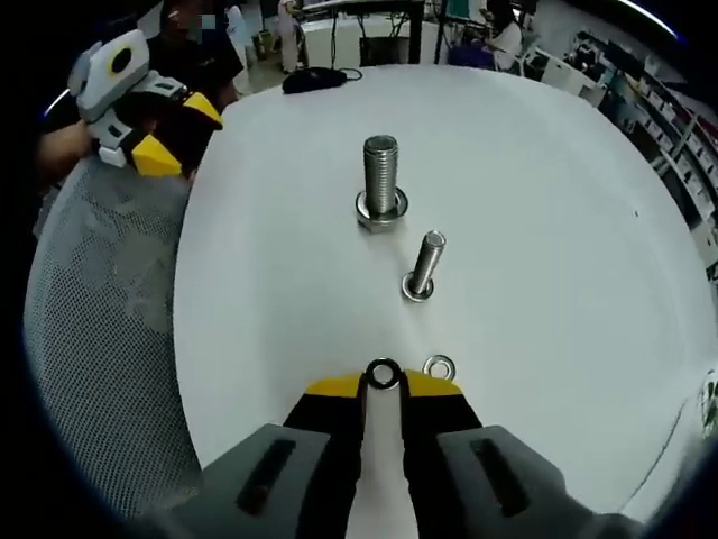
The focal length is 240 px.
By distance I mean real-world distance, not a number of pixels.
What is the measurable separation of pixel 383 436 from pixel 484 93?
49.3cm

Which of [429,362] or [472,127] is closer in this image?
[429,362]

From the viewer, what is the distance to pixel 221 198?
19.8 centimetres

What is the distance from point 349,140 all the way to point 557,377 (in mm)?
286

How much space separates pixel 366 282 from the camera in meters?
0.154

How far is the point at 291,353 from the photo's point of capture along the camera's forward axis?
135 millimetres

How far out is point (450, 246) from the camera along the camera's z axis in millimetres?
165

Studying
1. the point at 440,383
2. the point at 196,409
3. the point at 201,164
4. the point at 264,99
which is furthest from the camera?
the point at 264,99

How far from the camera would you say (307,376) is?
0.128 m

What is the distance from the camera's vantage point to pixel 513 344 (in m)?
0.132

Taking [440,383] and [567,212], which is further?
[567,212]

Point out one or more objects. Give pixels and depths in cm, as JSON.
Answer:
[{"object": "white desk", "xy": [539, 225], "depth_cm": 17.3}, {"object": "thicker bolt", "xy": [379, 180], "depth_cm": 13.2}, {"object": "slim threaded stud", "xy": [424, 264], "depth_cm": 11.1}, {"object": "small washer", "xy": [384, 375], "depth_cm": 12.6}]

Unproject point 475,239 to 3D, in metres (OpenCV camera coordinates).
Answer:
(0.078, -0.022, 0.167)

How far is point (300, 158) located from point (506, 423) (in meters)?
0.285

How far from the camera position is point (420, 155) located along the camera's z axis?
0.691 feet

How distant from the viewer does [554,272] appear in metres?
0.153

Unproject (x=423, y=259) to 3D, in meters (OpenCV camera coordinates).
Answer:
(0.024, -0.004, 0.109)

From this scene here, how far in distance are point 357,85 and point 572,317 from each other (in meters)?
0.423
